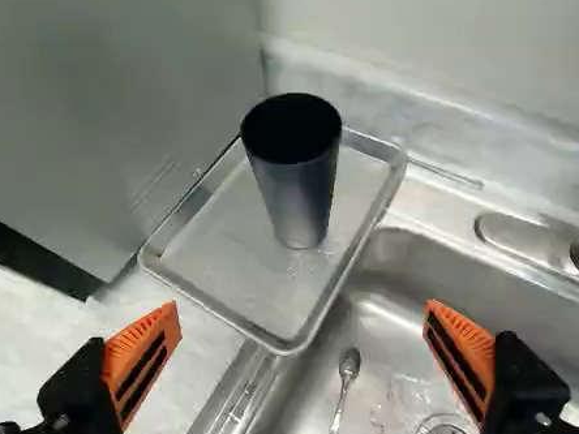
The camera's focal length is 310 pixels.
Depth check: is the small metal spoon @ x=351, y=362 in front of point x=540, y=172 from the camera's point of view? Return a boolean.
False
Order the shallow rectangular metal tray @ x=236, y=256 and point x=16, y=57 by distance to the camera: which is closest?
Point x=16, y=57
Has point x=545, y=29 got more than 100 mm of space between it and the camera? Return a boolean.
True
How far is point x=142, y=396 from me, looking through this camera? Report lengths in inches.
About 5.6 in
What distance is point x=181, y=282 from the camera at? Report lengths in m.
About 0.372 m
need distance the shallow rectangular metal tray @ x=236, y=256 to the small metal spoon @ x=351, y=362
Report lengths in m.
About 0.279 m
